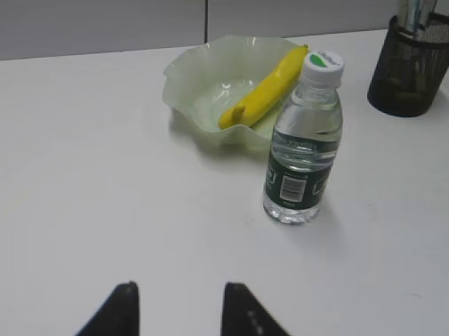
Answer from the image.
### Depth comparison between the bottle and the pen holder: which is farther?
the pen holder

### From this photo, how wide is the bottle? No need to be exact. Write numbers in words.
six centimetres

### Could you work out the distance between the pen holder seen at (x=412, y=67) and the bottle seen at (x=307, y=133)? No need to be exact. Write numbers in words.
twenty-four centimetres

